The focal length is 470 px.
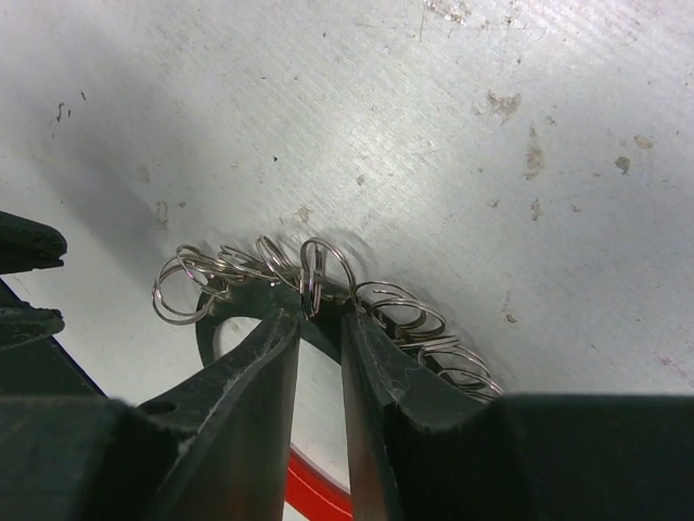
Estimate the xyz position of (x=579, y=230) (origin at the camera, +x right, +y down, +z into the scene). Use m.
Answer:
(0.061, -0.008, 0.125)

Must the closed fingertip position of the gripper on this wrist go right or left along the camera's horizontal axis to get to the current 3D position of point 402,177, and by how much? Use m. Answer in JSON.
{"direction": "right", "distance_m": 0.026}

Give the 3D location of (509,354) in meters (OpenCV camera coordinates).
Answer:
(0.048, 0.028, 0.143)

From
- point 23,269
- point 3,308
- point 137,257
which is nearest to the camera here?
point 3,308

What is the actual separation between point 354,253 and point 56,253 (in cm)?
9.2

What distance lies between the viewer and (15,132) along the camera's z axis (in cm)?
20.1

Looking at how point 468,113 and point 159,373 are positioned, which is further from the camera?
point 159,373

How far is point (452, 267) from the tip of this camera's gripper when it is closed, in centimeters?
4.4

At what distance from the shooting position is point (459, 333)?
0.147 m

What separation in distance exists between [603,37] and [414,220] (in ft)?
0.211

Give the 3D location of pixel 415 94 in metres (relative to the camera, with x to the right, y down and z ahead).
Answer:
(0.019, -0.046, 0.131)

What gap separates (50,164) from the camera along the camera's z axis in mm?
197

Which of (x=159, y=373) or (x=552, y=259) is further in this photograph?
(x=159, y=373)

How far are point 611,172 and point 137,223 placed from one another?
0.165m

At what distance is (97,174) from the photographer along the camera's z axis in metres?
0.188

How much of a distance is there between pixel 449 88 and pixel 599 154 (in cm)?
4.1

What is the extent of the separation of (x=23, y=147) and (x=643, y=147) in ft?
0.764

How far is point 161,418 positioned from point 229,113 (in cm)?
11.6

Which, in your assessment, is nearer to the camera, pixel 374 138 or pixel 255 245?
pixel 374 138

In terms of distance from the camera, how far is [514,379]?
0.144m

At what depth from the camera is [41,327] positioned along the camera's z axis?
0.127 metres

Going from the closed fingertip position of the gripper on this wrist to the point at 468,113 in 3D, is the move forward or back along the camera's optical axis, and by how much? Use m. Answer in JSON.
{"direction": "back", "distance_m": 0.022}

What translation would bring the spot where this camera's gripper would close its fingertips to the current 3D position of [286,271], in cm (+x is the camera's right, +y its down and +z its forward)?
(-1.2, -1.4, 1.6)

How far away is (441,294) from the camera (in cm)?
14.5

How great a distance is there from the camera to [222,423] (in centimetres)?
6.1

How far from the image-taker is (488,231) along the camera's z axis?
0.135 m

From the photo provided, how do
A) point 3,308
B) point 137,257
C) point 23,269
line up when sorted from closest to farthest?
point 3,308
point 23,269
point 137,257
